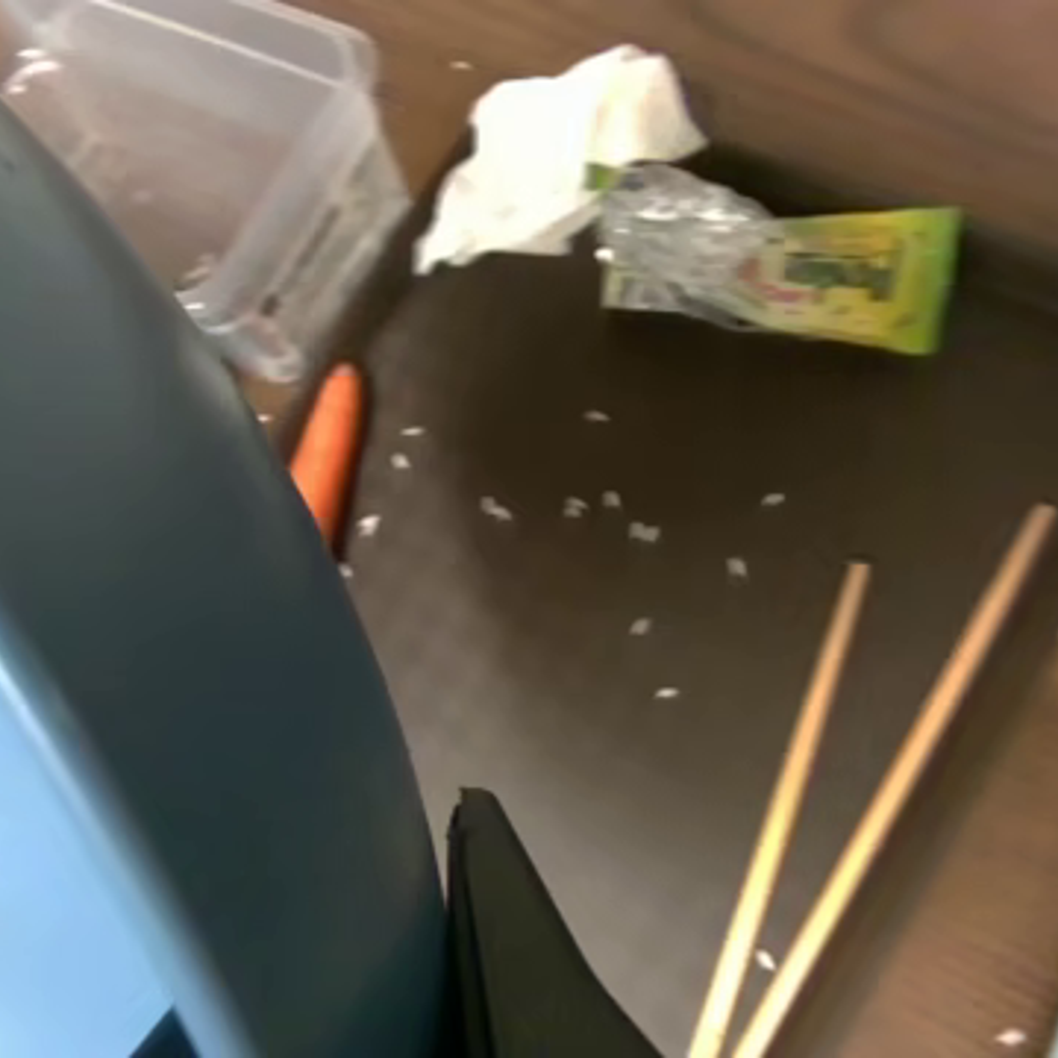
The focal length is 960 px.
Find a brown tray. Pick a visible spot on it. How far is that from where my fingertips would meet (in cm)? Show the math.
Where the fingertips would meet: at (397, 874), depth: about 9.5 cm
Brown tray: at (909, 451), depth: about 35.2 cm
Forward = object depth - fingertip depth = 35.2 - 9.5 = 25.7 cm
Right of the fingertips: about 18.9 cm
Down from the fingertips: about -6.2 cm
Total distance = sqrt(forward^2 + right^2 + down^2) = sqrt(25.7^2 + 18.9^2 + (-6.2)^2) = 32.5 cm
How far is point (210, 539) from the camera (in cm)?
6.8
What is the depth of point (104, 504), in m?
0.061
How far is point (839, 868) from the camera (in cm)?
32.3
